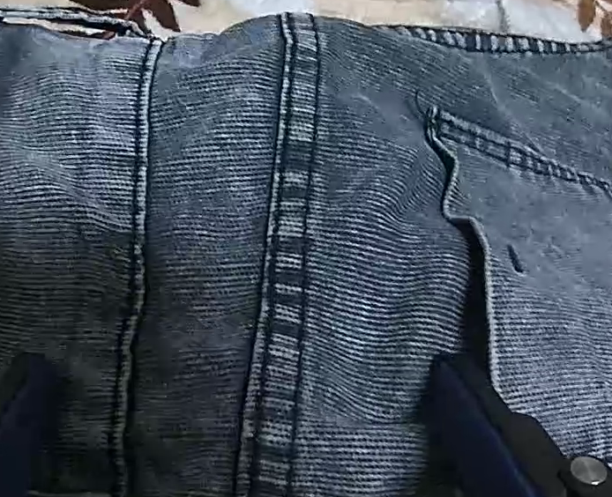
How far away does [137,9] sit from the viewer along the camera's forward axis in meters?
0.210

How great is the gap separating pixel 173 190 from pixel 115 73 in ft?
0.127

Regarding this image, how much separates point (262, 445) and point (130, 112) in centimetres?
8.8

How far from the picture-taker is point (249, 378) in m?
0.111

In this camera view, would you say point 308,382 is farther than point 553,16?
No

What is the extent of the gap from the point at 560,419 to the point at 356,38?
4.66 inches

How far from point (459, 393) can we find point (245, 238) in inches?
2.35

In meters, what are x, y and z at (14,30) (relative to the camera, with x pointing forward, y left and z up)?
(0.138, 0.088, 0.066)

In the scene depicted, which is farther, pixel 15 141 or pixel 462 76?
pixel 462 76

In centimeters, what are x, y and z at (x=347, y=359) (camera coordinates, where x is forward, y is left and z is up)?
(11.4, -0.9, -2.4)

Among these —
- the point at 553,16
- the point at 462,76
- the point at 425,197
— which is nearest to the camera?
the point at 425,197

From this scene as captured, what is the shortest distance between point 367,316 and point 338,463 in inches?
1.29

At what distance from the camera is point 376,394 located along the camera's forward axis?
11.1 cm

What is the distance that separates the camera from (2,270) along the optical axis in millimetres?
116

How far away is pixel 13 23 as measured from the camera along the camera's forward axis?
141 mm

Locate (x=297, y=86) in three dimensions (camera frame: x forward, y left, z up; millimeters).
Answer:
(140, 2, 43)

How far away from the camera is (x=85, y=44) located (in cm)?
14.1

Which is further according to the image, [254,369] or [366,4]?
[366,4]

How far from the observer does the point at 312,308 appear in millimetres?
119

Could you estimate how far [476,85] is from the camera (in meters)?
0.162

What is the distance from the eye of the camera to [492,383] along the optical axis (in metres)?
0.107

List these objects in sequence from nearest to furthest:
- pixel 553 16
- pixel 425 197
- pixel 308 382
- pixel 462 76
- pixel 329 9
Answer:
pixel 308 382, pixel 425 197, pixel 462 76, pixel 329 9, pixel 553 16

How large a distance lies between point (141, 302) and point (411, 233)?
6.5cm
